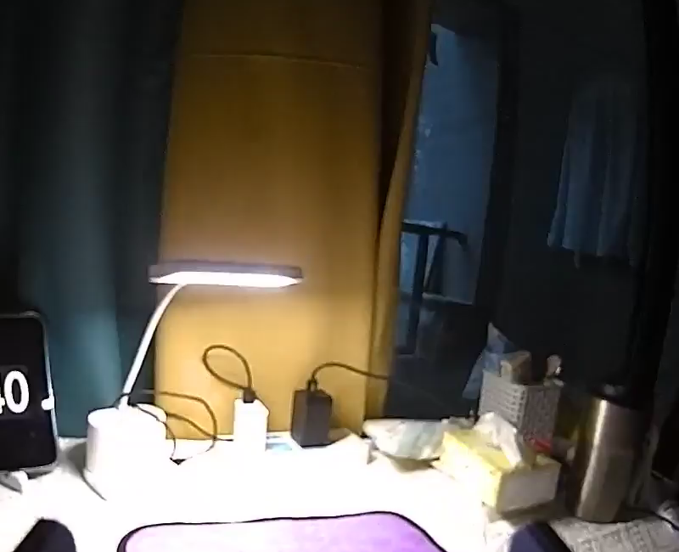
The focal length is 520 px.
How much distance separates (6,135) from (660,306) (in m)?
1.41

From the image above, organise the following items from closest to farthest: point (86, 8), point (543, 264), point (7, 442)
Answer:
point (7, 442) < point (86, 8) < point (543, 264)

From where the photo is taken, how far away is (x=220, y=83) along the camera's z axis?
57.2cm

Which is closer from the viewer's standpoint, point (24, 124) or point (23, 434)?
point (23, 434)

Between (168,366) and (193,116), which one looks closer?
(193,116)

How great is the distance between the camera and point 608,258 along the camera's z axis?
74.20 inches

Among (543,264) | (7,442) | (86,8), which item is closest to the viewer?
(7,442)

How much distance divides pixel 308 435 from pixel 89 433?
27.1 cm

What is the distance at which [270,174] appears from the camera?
60.3 centimetres

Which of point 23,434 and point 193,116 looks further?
point 193,116

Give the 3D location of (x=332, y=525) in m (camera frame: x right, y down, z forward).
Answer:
(-0.004, 0.252, 0.487)

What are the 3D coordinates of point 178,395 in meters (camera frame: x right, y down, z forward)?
(-0.188, 0.136, 0.576)

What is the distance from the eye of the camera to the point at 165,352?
61.8cm

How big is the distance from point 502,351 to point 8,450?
0.68 m

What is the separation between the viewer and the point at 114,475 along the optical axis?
1.635ft

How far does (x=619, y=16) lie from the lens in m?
1.30

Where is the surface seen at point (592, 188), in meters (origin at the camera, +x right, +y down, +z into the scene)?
(1.032, -0.393, 1.943)

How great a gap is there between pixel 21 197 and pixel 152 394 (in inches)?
11.84

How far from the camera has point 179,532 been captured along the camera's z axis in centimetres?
43.2

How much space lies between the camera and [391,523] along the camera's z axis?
1.652 feet

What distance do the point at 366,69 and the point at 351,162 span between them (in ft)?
0.40

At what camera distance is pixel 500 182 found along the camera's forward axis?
2.29 m

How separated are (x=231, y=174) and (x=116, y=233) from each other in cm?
15.3
